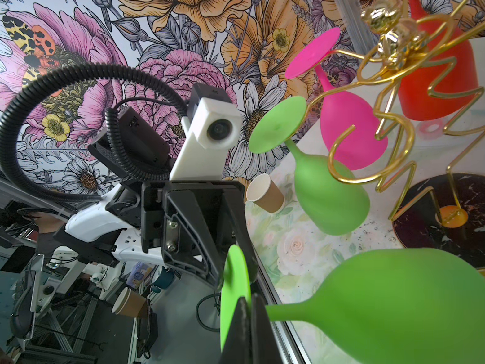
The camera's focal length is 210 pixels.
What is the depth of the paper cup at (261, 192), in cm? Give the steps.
True size: about 10.7 cm
Edge pixels: (253, 180), (275, 212)
Apparent size = sqrt((275 - 253)^2 + (212 - 180)^2) = 39 px
Distance = focal length * true size / apparent size = 210 * 10.7 / 39 = 57.6 cm
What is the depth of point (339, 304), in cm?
13.1
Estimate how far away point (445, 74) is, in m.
0.196
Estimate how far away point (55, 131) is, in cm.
55.5
